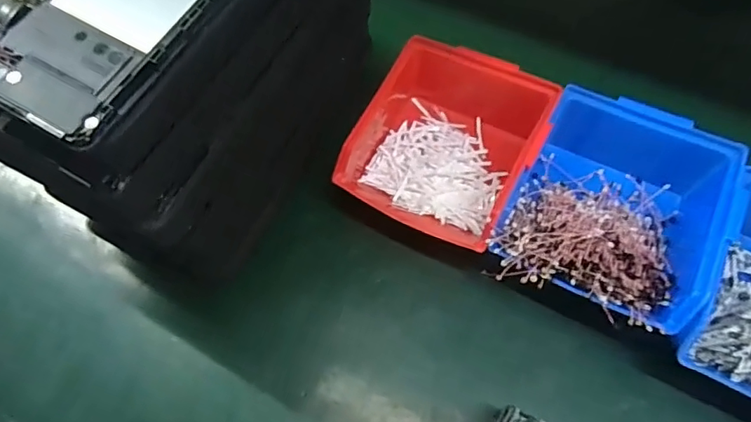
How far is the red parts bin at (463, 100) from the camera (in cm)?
37.9
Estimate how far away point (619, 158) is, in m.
0.315
